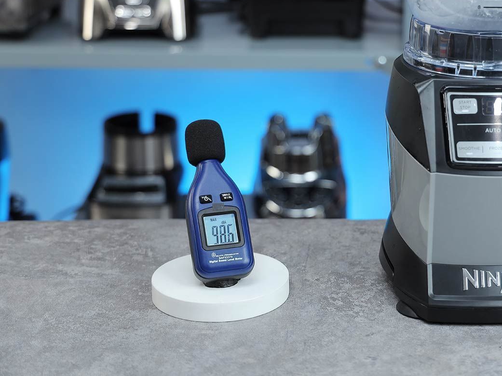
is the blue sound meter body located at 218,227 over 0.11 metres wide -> nope
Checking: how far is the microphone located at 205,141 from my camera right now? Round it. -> roughly 1.2 metres
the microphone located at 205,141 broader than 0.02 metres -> yep
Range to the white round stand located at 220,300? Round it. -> roughly 1.2 metres
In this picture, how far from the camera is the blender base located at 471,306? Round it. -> roughly 1.2 metres
